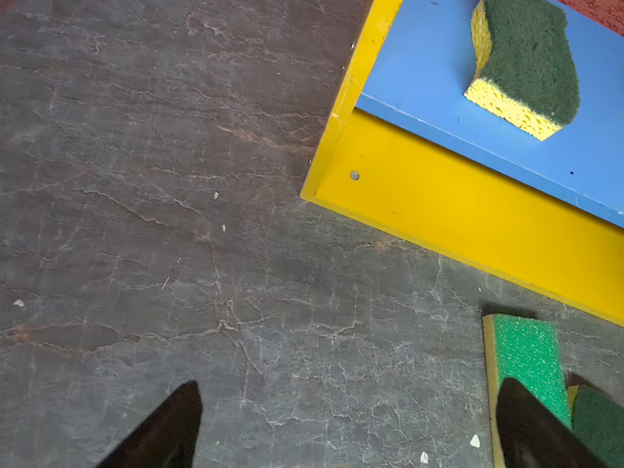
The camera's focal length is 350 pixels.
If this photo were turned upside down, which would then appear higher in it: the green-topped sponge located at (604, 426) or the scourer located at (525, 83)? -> The green-topped sponge.
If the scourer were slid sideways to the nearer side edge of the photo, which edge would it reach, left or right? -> Right.
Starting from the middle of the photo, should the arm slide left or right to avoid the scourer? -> Left.
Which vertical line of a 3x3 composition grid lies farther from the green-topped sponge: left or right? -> Left.
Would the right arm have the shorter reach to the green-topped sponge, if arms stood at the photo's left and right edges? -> Yes.
